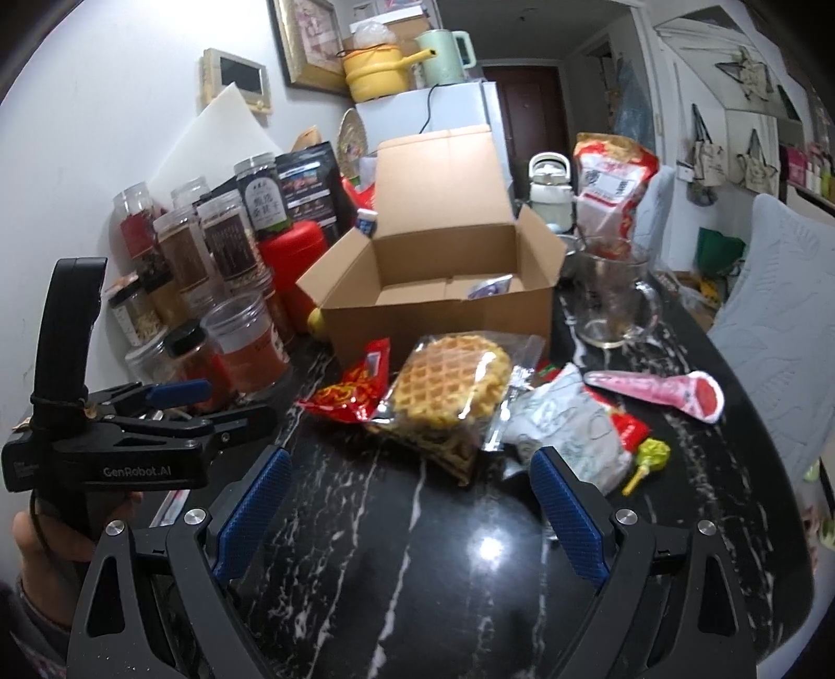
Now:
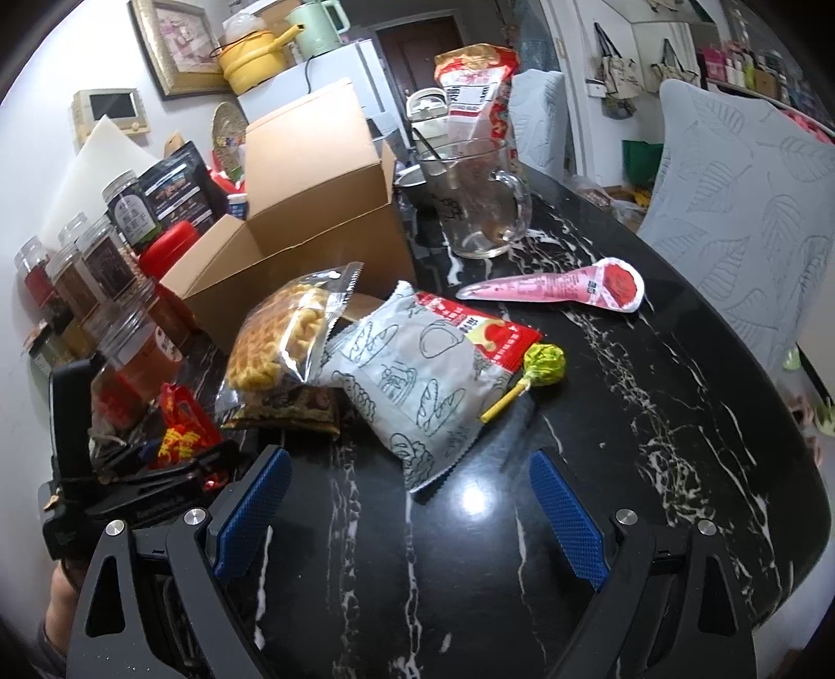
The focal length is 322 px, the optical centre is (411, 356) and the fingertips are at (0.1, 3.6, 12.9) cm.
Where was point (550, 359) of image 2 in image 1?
[661, 453]
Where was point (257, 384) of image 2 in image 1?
[427, 422]
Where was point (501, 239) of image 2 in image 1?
[622, 336]
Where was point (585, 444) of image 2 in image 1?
[670, 519]
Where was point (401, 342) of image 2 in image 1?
[577, 423]
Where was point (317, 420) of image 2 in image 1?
[454, 465]
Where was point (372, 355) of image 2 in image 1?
[557, 429]
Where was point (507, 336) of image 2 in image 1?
[625, 425]
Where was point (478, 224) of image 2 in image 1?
[605, 317]
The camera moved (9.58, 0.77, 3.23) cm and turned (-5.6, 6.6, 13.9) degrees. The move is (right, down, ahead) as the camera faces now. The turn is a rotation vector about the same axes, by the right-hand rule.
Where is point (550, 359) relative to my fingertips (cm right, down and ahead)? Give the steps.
Same point in image 1: (661, 453)
Lens distortion: too large to triangulate
Depth by eye ≈ 17.1 cm
Right of the camera ≈ 7.9 cm
Down from the camera ≈ 0.2 cm
Offset = (right, down, depth) − fingertips = (7.9, 0.2, 17.1) − (0.1, 3.6, 12.9) = (7.8, -3.4, 4.2) cm
Between the fingers? no
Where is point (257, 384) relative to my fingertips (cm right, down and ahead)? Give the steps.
Same point in image 1: (427, 422)
Lens distortion: too large to triangulate
Depth by eye ≈ 17.8 cm
Right of the camera ≈ -9.3 cm
Down from the camera ≈ 1.7 cm
Offset = (right, down, depth) − fingertips = (-9.3, 1.7, 17.8) − (0.1, 3.6, 12.9) = (-9.4, -1.9, 4.9) cm
Between the fingers? no
